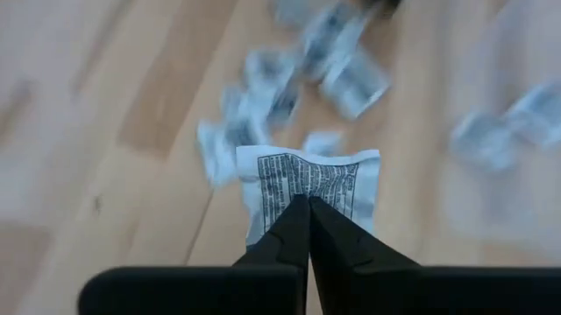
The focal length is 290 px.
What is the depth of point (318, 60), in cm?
26.0
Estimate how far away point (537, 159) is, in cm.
26.0
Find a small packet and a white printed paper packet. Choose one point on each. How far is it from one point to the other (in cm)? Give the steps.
Small packet: pixel (532, 116), depth ≈ 26.4 cm
White printed paper packet: pixel (281, 171), depth ≈ 11.4 cm
Difference in the image plane ≈ 24.0 cm
Depth difference = 26.4 − 11.4 = 15.0 cm
Straight-line distance = √(difference in the image plane² + depth difference²) = √(24.0² + 15.0²) = 28.3 cm
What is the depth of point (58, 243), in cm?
19.7
